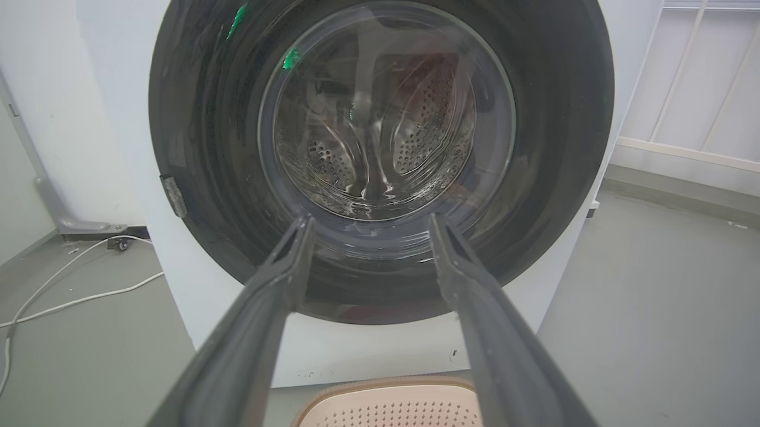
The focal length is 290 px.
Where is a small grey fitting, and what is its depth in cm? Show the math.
Pixel: (173, 196)
Endpoints: (165, 174), (183, 218)
Span in pixels = sqrt((183 - 165)^2 + (218 - 174)^2) = 48 px
True span ≈ 5.0 cm
Distance = focal length * true span / span in pixels = 290 * 5.0 / 48 = 30.2 cm
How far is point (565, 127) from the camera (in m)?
0.323
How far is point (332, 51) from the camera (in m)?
0.319
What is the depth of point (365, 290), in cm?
41.1
